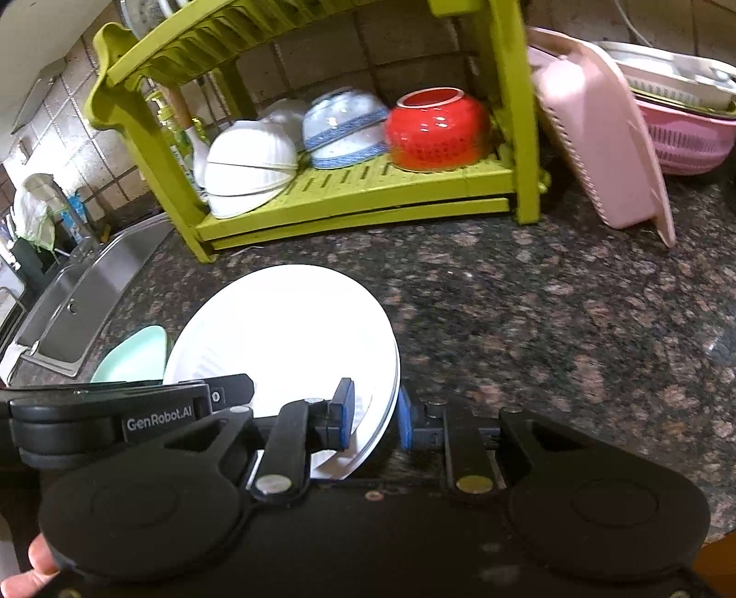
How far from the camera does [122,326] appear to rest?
41.7cm

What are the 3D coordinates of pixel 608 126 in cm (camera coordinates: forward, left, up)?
(19.7, -18.0, 13.7)

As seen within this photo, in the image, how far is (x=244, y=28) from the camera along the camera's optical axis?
26.3 cm

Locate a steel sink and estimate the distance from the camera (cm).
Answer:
(92, 281), 71.8 cm

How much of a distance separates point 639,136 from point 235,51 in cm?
41.2

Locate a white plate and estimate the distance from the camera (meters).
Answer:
[285, 330], 0.198 meters

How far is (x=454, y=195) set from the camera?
0.318 metres

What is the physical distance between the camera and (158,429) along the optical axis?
94 millimetres

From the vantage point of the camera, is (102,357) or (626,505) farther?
(102,357)

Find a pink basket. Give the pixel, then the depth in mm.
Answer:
[593, 129], 205 mm

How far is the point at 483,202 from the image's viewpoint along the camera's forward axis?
0.318 metres

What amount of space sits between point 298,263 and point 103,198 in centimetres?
89.0

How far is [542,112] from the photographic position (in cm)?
24.6

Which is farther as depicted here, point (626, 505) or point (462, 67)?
point (462, 67)

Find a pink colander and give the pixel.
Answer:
[685, 137]

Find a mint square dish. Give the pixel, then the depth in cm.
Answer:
(133, 356), 31.7 cm

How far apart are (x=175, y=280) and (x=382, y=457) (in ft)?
1.343

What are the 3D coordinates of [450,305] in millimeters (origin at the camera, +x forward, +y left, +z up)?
(276, -59, -4)

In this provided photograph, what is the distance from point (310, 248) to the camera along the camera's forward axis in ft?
1.281

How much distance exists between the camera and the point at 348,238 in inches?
15.05

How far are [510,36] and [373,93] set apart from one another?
1.228ft

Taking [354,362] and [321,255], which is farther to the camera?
[321,255]

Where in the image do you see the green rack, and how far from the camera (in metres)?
(368, 184), 0.344 metres
